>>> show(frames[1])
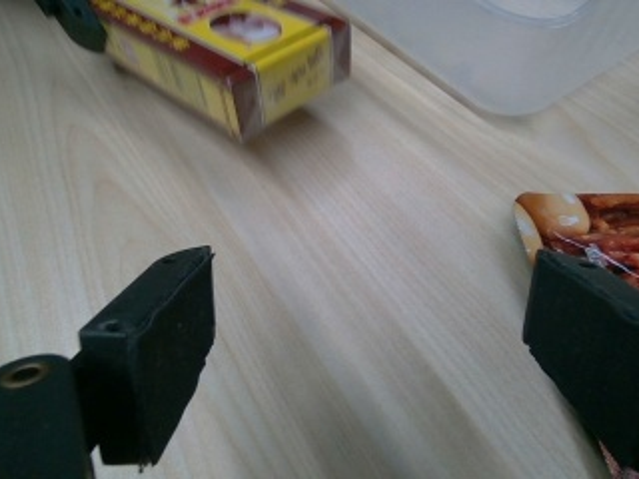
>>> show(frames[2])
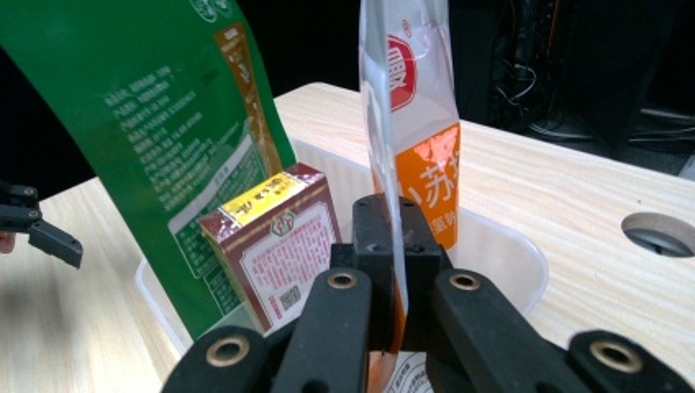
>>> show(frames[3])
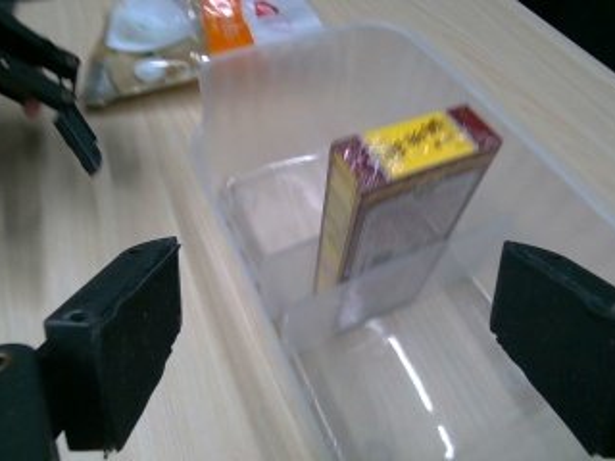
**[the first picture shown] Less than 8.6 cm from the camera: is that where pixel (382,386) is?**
no

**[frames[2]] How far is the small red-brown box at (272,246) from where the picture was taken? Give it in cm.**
approximately 16.0 cm

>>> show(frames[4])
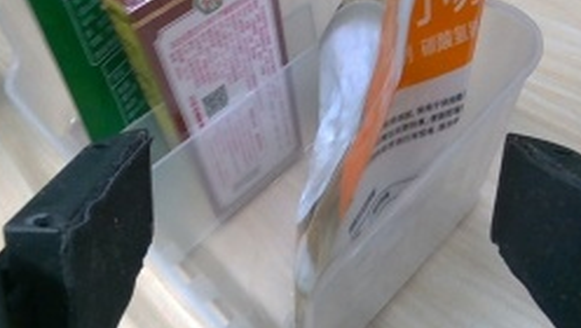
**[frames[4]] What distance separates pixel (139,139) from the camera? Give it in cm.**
approximately 9.1 cm

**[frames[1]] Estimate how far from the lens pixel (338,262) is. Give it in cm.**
approximately 15.8 cm

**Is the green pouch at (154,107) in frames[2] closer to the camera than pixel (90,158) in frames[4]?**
no

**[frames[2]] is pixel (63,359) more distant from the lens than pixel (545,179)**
no

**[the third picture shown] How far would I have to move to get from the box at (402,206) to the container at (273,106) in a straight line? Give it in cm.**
approximately 14.7 cm

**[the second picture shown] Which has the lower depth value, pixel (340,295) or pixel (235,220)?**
pixel (340,295)

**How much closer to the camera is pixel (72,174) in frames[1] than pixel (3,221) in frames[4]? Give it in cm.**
8.0 cm

